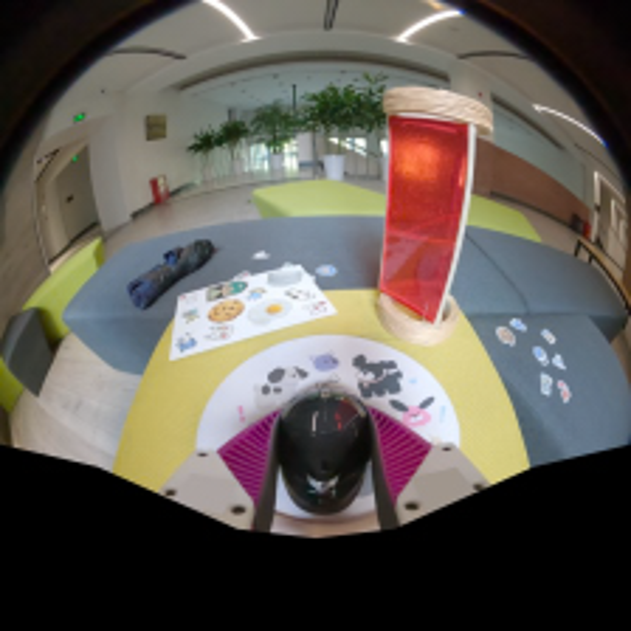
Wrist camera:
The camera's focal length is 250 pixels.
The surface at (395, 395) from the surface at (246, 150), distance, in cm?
628.1 centimeters

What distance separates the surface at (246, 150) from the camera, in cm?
474.4 centimeters

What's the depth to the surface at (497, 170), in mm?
3183 millimeters

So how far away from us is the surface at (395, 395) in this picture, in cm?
20.6 centimeters

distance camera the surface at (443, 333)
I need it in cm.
24.2 centimeters

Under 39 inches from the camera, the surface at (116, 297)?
Yes

